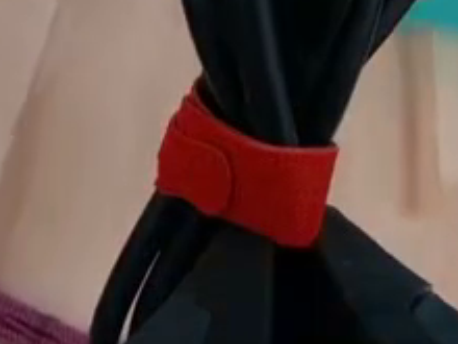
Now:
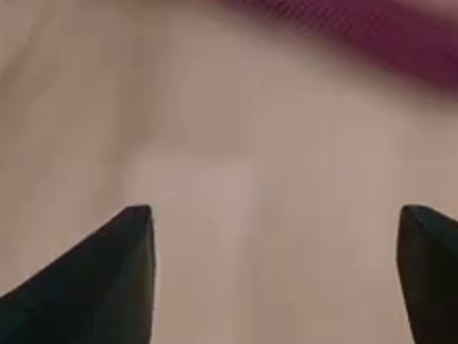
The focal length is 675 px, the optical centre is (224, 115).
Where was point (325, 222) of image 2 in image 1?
out of view
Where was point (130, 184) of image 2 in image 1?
out of view
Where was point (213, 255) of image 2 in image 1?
out of view
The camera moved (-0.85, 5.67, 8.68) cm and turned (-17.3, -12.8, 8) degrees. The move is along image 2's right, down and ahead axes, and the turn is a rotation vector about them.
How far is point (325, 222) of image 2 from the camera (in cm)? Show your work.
Same point in image 1: out of view, so can't triangulate
Depth ≈ 22.1 cm
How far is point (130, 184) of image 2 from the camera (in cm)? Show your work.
Same point in image 1: out of view, so can't triangulate
Depth ≈ 22.7 cm
